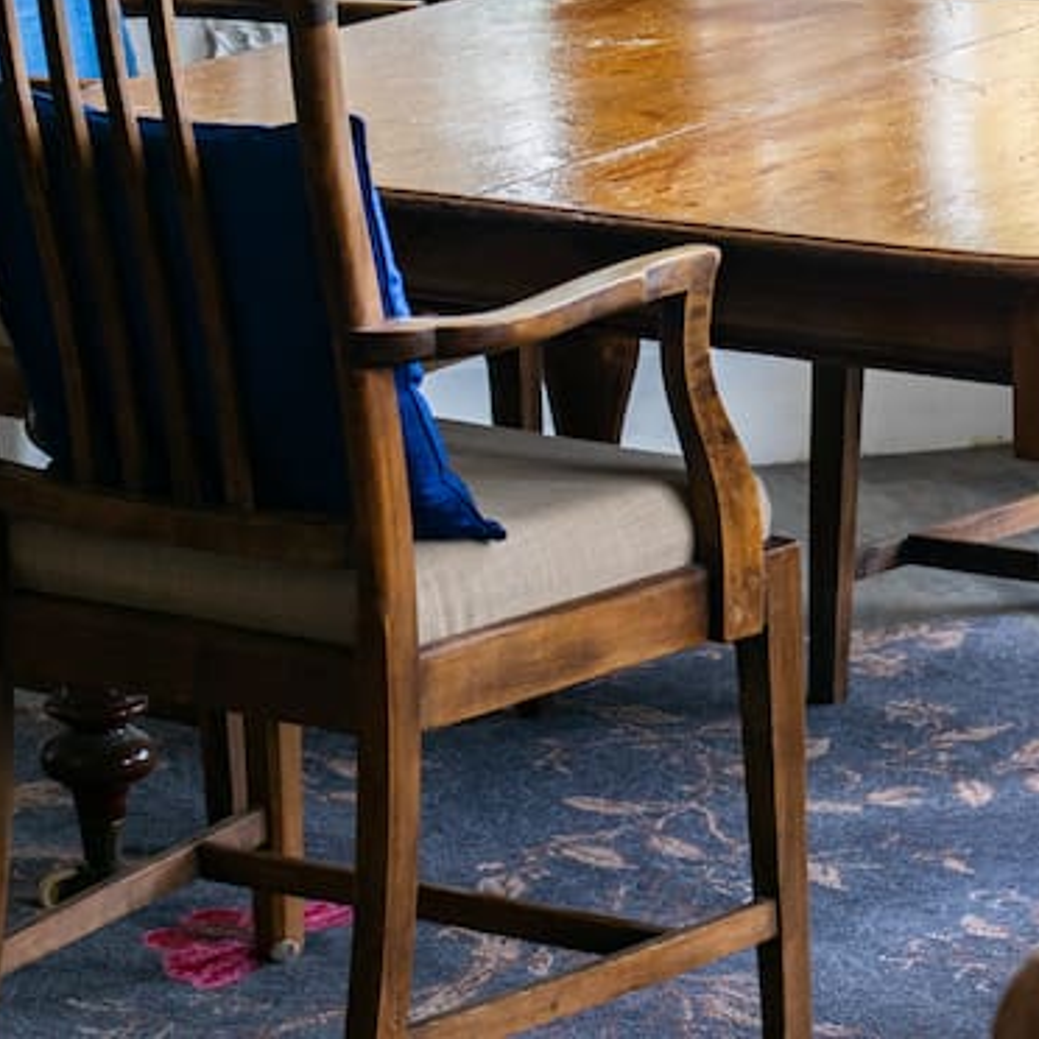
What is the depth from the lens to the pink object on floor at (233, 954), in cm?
492.5
